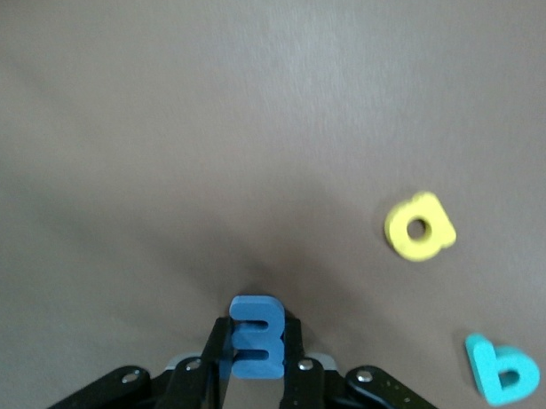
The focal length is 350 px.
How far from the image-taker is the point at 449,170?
0.143 m

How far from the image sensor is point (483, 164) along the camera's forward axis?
0.465 ft

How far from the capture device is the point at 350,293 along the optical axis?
152mm

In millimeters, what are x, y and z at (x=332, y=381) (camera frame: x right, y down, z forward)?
(20, 60, 115)

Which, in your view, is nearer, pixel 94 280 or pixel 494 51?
pixel 494 51

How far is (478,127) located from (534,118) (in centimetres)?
2.3

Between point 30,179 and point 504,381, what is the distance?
0.755 ft

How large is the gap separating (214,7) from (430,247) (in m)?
0.132

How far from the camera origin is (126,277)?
156mm

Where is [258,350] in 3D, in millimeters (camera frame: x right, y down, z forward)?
(-6, 64, 150)

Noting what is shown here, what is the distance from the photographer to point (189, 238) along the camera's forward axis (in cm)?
15.2

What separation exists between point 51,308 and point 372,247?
0.491 ft

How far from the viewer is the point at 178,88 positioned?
0.143 meters

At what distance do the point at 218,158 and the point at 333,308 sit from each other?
3.27 inches

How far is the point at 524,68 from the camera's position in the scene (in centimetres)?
13.6

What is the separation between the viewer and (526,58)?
13.5 centimetres

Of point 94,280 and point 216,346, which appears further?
point 94,280

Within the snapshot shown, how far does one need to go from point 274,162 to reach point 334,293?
0.063 metres

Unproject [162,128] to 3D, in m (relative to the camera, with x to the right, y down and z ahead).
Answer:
(-0.047, -0.032, 0.146)

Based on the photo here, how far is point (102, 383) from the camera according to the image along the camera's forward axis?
0.349 feet
